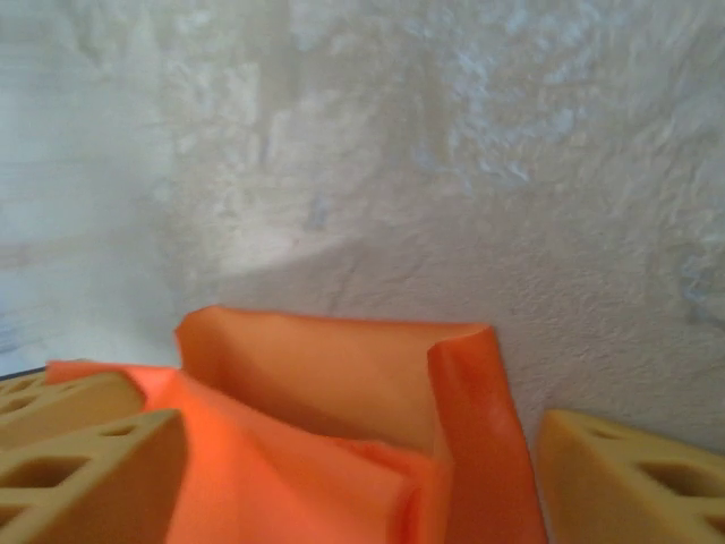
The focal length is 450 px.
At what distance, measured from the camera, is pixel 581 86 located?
7.3 cm

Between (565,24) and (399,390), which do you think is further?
(399,390)

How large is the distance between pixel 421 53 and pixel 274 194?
0.062 m

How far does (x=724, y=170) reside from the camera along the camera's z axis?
64 millimetres

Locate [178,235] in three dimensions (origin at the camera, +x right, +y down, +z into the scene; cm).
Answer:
(-7.5, -1.4, 18.3)

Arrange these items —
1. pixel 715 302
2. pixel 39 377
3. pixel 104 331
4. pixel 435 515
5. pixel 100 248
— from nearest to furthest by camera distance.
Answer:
pixel 715 302
pixel 435 515
pixel 39 377
pixel 100 248
pixel 104 331

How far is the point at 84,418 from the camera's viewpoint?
13.5 cm

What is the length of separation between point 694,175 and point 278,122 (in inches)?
3.87

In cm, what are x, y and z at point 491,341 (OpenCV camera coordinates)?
(2.8, 1.6, 9.6)

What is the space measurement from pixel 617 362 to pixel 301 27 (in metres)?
0.104

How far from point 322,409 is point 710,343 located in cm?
10.3

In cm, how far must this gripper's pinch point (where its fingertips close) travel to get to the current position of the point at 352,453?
3.1

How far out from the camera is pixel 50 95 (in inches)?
9.77

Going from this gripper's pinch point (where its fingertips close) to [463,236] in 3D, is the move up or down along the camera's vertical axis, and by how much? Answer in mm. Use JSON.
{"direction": "up", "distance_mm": 41}

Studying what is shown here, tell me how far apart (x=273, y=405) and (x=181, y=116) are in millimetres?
108

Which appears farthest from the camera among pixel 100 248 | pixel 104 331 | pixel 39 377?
pixel 104 331

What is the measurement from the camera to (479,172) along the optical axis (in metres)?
0.089

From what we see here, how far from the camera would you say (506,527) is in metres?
0.098

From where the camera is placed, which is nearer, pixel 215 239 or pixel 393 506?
pixel 393 506

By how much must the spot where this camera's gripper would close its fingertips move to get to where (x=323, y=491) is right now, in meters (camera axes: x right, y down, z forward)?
(-0.010, 0.023, 0.021)

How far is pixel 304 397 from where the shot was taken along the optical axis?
146 millimetres

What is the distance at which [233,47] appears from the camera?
0.429 feet

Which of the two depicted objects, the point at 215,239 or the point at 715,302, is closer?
the point at 715,302

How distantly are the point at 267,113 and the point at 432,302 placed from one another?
72 millimetres

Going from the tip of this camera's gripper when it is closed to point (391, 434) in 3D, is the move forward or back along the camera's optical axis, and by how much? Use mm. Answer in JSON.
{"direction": "forward", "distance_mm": 28}

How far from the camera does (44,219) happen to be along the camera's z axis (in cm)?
31.8

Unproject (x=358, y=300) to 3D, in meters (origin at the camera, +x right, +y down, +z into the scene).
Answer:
(0.000, 0.009, 0.121)
